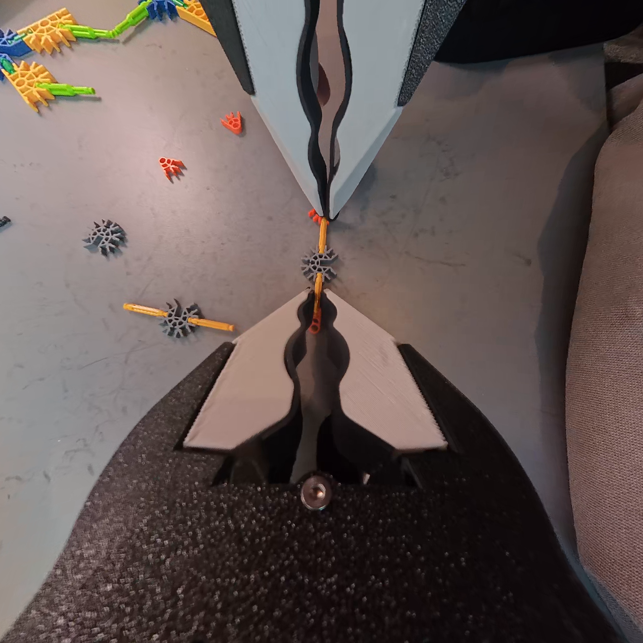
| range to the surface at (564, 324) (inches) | 5.9 |
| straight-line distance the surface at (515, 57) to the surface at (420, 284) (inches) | 7.3 |
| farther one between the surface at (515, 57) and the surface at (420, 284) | surface at (515, 57) |
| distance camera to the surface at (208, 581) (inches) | 1.6 |
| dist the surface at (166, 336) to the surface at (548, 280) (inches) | 8.7 |
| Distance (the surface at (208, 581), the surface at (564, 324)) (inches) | 7.5 |
